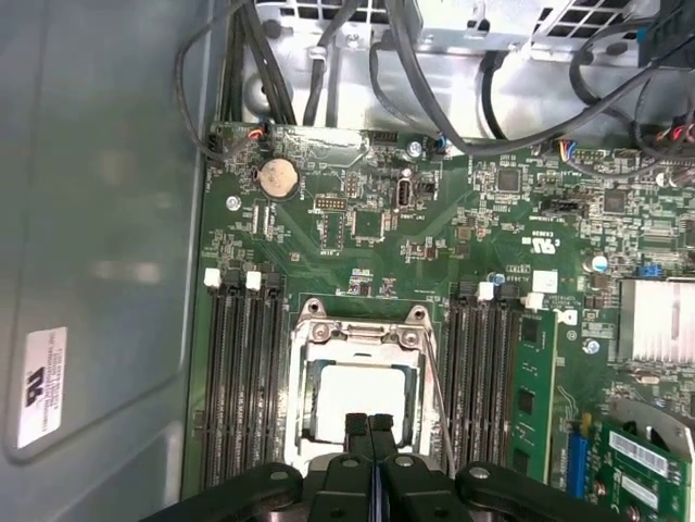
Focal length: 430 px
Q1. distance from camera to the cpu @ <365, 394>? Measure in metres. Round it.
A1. About 0.22 metres

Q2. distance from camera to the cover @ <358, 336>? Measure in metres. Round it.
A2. About 0.22 metres

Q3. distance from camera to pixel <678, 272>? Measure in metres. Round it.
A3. About 0.23 metres

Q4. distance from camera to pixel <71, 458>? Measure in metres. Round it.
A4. About 0.13 metres

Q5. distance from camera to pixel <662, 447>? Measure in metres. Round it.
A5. About 0.17 metres

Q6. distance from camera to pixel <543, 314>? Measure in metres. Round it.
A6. About 0.20 metres

